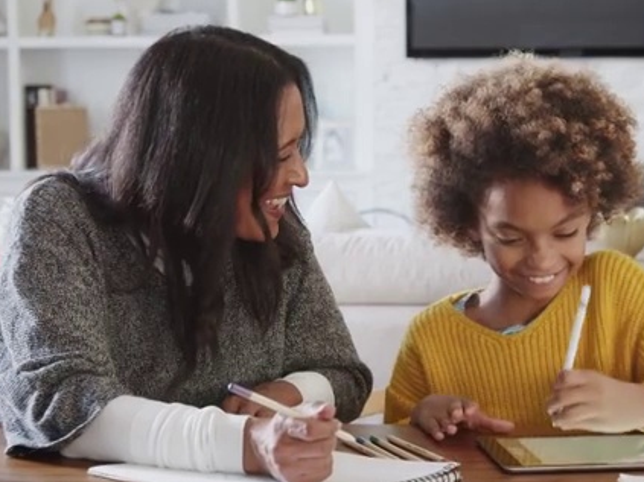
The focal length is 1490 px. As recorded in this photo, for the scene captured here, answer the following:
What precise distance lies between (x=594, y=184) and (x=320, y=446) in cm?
56

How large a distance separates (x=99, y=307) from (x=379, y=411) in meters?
1.13

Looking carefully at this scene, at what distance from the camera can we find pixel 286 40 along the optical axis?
19.7 feet

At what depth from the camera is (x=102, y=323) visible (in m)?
1.51

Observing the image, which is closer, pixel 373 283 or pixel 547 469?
pixel 547 469

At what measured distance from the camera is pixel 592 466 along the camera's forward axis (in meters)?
1.32

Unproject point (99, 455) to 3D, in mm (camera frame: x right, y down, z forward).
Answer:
(-205, 198, 1383)

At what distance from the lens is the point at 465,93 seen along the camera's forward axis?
1750 mm

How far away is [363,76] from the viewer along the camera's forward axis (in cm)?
612

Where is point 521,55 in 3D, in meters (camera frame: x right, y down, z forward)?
(0.25, -0.23, 1.84)

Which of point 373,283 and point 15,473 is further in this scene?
point 373,283

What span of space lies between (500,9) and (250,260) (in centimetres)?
437

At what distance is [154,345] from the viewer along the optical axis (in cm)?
157

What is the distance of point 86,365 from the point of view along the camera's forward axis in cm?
142

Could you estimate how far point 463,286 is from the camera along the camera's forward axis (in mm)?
2974

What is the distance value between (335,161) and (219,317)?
466 centimetres

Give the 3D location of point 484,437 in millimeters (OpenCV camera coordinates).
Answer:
(160, 193, 1462)

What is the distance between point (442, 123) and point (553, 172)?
171mm

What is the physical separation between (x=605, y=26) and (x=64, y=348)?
184 inches

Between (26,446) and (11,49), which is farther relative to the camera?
(11,49)

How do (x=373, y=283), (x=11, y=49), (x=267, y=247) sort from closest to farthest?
(x=267, y=247) < (x=373, y=283) < (x=11, y=49)

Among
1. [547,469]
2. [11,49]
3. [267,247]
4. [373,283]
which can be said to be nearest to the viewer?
[547,469]

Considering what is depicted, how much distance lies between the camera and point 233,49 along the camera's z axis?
156cm
